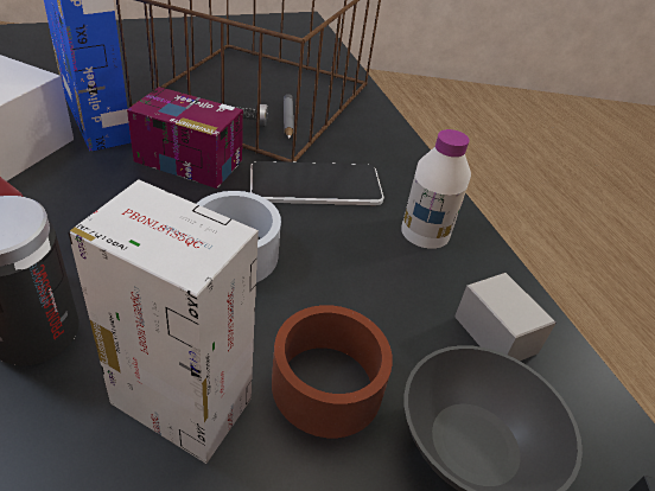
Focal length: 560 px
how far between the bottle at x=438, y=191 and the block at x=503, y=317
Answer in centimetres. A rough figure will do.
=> About 14 cm
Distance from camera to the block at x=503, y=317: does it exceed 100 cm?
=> Nope
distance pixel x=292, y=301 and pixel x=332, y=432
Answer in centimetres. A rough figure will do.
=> About 14 cm
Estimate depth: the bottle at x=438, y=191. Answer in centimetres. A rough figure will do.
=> About 57 cm
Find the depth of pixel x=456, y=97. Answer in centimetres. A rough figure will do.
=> About 264 cm
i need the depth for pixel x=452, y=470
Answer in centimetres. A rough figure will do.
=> About 43 cm
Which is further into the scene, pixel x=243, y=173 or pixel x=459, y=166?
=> Pixel x=243, y=173
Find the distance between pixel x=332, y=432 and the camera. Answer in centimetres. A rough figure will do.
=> About 44 cm
